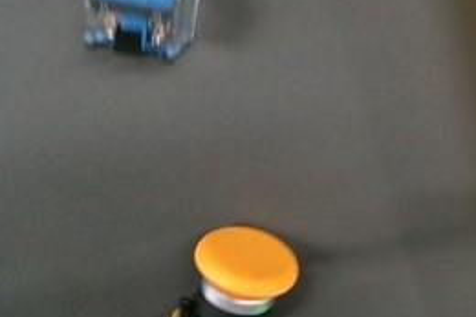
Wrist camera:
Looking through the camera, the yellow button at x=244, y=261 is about 263 millimeters away.
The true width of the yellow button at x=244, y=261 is 39 millimeters.
